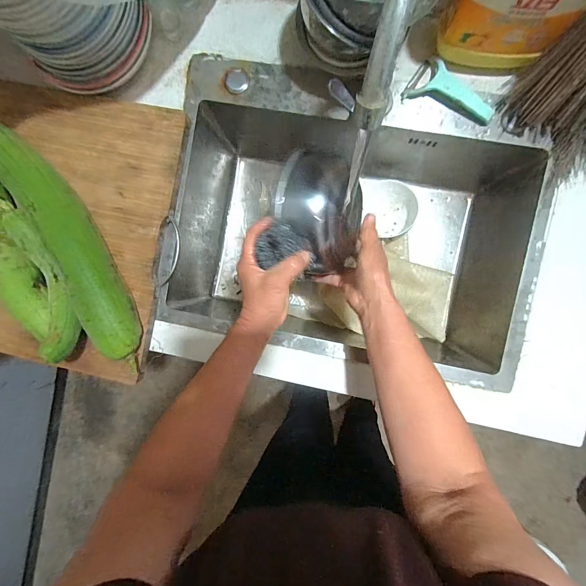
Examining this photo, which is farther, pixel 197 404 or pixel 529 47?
pixel 529 47

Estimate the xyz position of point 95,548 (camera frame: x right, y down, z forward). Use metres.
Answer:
(-0.164, 0.212, 0.256)

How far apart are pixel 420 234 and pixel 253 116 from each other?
0.42 metres

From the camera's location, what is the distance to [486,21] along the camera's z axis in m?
0.36

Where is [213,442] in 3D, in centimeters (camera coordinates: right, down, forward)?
(-9.1, 17.1, 35.3)

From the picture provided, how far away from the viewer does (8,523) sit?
1.08m

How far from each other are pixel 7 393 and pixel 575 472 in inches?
79.62

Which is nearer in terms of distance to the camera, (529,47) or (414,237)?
(529,47)

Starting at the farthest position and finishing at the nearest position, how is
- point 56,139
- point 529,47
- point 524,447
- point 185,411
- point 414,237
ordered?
point 524,447 > point 414,237 > point 56,139 > point 529,47 > point 185,411

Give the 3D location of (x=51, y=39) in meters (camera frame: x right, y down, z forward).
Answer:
(-0.303, -0.319, 0.387)

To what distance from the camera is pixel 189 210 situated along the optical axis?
527 mm

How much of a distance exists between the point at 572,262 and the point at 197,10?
2.344ft

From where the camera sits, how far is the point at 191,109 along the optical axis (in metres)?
0.48

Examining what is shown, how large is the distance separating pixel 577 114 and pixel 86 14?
2.059 feet

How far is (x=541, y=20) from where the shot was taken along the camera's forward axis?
1.148 ft

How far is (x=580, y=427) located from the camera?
1.498 feet

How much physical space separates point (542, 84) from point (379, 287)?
32.9cm

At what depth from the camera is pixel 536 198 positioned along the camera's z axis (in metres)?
0.45

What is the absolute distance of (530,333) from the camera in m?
0.55

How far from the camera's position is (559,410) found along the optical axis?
0.49m

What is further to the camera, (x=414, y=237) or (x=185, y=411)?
(x=414, y=237)

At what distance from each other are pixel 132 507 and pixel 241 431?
104.9 centimetres

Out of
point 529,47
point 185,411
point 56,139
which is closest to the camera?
point 185,411
